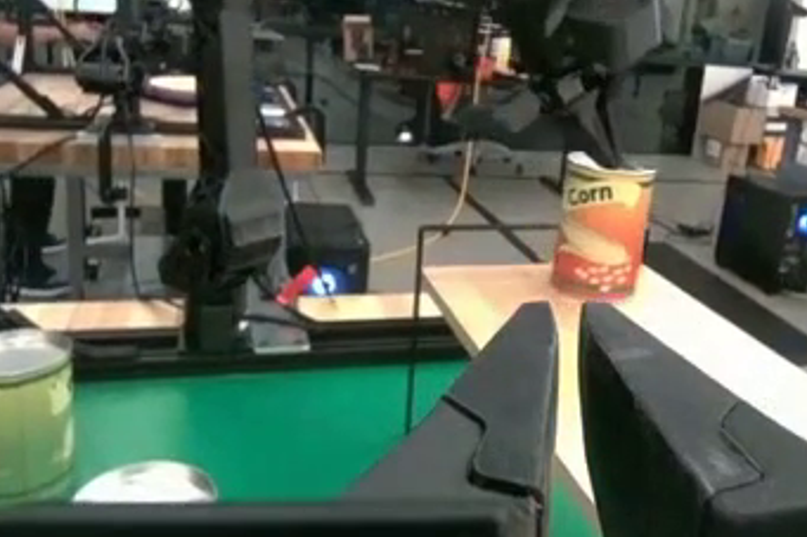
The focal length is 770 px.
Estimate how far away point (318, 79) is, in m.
4.499
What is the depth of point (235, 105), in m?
0.663
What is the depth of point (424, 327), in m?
0.814
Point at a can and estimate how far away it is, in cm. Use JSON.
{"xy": [609, 195], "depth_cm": 56.2}
